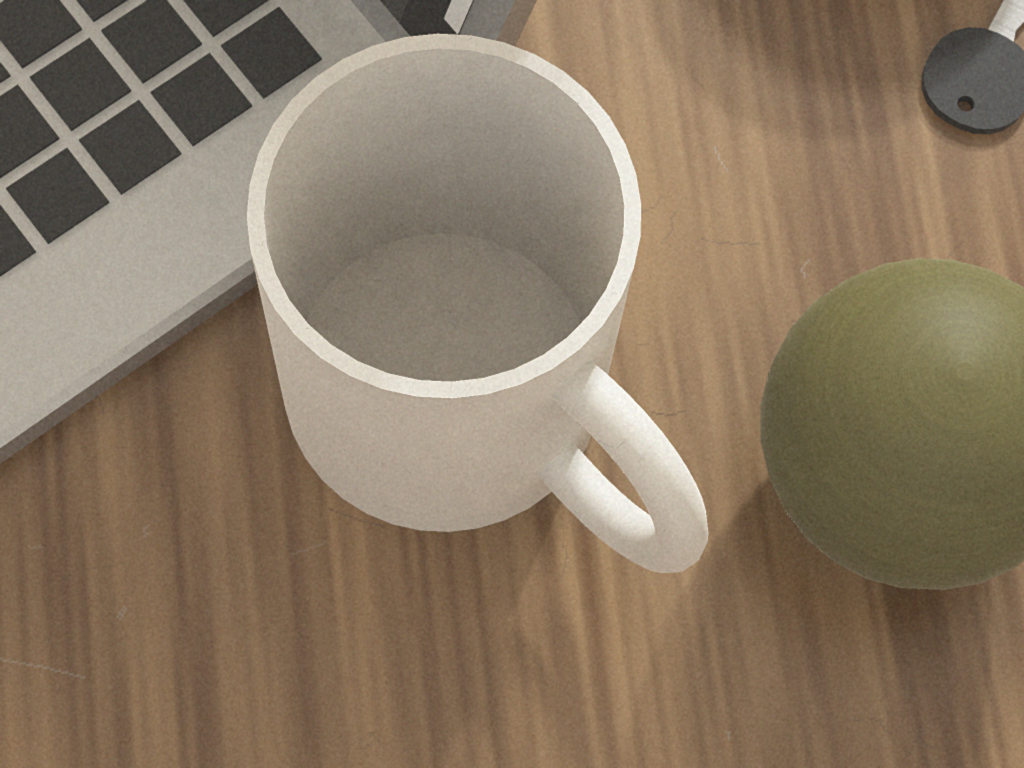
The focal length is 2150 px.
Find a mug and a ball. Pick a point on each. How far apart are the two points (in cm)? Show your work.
Mug: pixel (459, 276), depth: about 47.1 cm
Ball: pixel (904, 424), depth: about 40.1 cm
Offset across the image: about 9.0 cm
Depth offset = 47.1 - 40.1 = 7.0 cm
Total distance = sqrt(offset across the image^2 + depth offset^2) = sqrt(9.0^2 + 7.0^2) = 11.4 cm
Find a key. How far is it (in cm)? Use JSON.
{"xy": [979, 74], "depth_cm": 49.2}
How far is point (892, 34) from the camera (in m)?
0.498
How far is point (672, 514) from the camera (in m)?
0.387
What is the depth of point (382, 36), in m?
0.480
